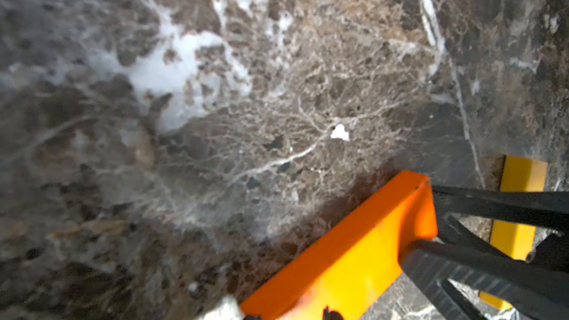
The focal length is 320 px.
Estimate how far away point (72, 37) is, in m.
0.07
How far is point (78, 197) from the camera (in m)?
0.08
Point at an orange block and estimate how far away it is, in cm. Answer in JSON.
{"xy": [344, 270], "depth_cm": 11.1}
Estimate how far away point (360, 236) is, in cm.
11.5
